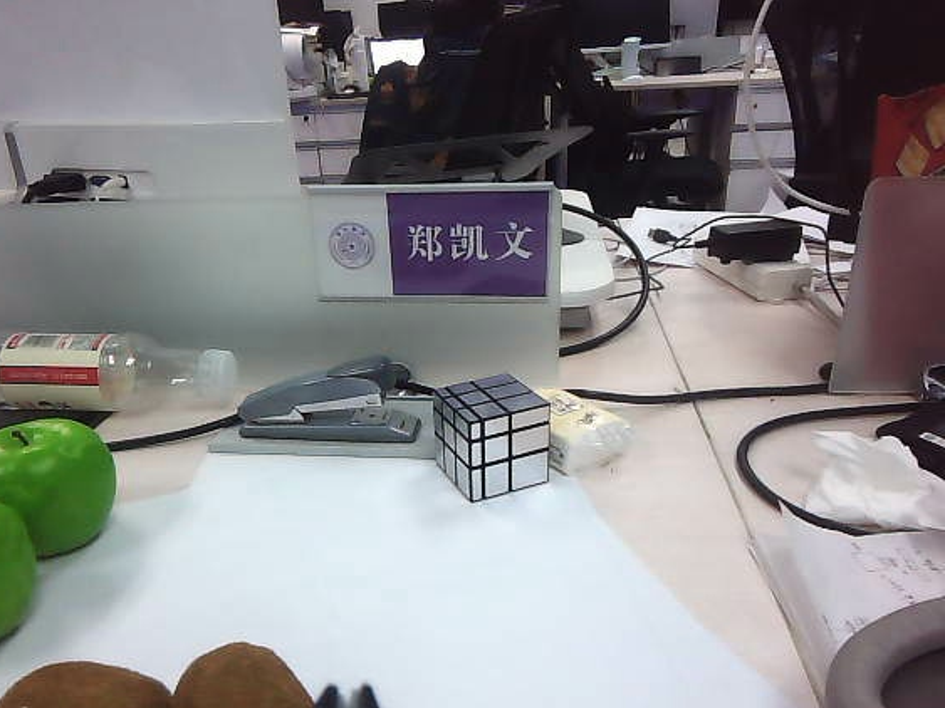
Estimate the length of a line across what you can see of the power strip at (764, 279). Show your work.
True size ≈ 10.9 cm
Opposite edges: (711, 272), (809, 286)
Size in pixels = √((809 − 711)² + (286 − 272)²) = 99 px
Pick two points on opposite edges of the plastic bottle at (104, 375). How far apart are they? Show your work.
True size ≈ 6.1 cm
Opposite edges: (104, 410), (105, 334)
Size in pixels = √((105 − 104)² + (410 − 334)²) = 76 px
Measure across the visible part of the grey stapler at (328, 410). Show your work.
True size ≈ 5.2 cm
Opposite edges: (328, 371), (328, 440)
Size in pixels = 440 − 371 = 69 px
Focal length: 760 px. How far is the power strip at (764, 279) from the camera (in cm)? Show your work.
Depth = focal length × true size ÷ size in pixels = 760 × 10.9 ÷ 99 = 83.7 cm
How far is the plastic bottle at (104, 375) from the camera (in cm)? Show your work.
Depth = focal length × true size ÷ size in pixels = 760 × 6.1 ÷ 76 = 61.0 cm
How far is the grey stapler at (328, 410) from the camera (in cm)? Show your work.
Depth = focal length × true size ÷ size in pixels = 760 × 5.2 ÷ 69 = 57.3 cm
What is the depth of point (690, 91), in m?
3.624
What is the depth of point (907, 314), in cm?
56.4
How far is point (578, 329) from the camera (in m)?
0.754
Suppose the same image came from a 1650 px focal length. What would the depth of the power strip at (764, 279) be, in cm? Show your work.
Depth = focal length × true size ÷ size in pixels = 1650 × 10.9 ÷ 99 = 181.7 cm
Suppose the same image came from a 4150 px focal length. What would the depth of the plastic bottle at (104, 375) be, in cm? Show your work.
Depth = focal length × true size ÷ size in pixels = 4150 × 6.1 ÷ 76 = 333.1 cm
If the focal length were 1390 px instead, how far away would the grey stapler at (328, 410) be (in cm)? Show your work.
Depth = focal length × true size ÷ size in pixels = 1390 × 5.2 ÷ 69 = 104.8 cm
